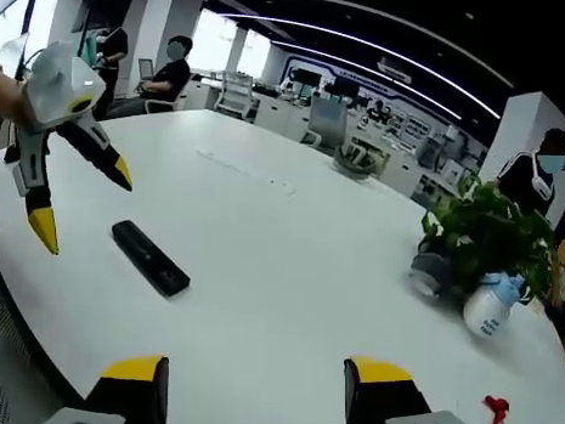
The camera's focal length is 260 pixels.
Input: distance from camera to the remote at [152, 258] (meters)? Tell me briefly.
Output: Looks like 0.3 m.
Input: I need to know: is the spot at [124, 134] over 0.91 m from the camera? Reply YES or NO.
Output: NO
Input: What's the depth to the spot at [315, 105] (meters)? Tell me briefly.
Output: Approximately 2.2 m.
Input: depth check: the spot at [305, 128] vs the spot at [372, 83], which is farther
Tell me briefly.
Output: That's the spot at [372, 83].
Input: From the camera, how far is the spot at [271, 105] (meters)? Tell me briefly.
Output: Looks like 2.8 m.
